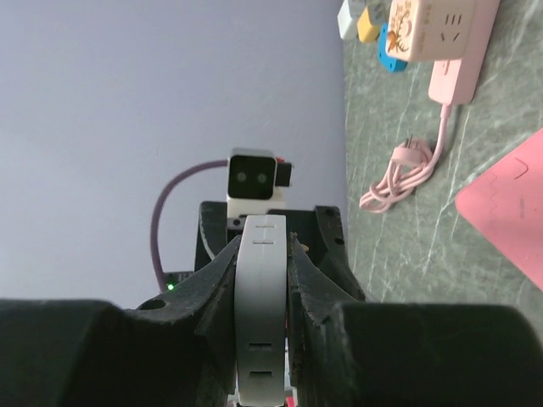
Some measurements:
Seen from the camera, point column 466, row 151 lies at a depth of 36.8 centimetres.
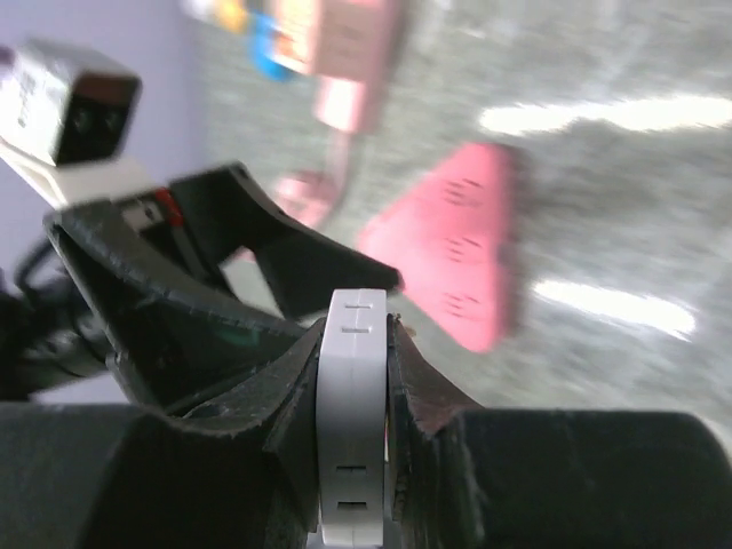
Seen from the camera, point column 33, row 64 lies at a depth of 16.4 centimetres.
